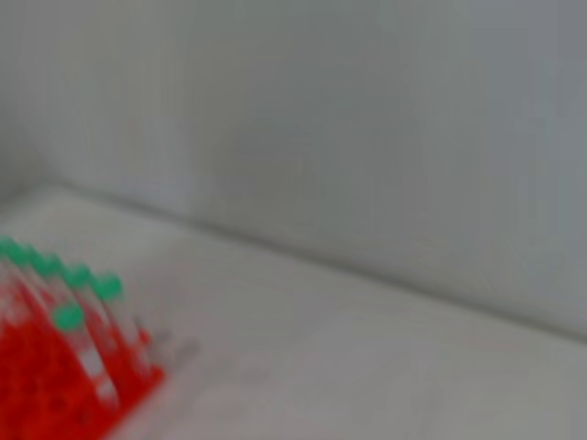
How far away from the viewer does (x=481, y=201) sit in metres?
0.456

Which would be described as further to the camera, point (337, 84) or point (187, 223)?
point (187, 223)

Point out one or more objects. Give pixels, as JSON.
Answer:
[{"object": "rack", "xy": [46, 386]}, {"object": "capped tubes", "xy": [93, 321]}]

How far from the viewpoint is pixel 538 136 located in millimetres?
402

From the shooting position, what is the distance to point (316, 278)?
0.584m

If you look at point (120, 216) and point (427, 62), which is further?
point (120, 216)

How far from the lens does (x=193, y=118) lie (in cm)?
59.1

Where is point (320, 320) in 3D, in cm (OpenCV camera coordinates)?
(2.0, 9.5, 53.4)

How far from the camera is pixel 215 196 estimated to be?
25.28 inches

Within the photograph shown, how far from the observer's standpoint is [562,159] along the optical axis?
0.402 m

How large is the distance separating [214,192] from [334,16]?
0.888 feet

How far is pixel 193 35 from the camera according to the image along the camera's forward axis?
1.734ft

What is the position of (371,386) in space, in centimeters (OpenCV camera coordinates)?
(5.9, 13.8, 46.6)

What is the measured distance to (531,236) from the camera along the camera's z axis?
449 millimetres

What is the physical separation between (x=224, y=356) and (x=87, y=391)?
117mm

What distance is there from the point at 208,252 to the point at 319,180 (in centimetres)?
18.0

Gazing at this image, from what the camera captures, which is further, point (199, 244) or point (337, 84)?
point (199, 244)

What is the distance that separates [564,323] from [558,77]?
220 millimetres
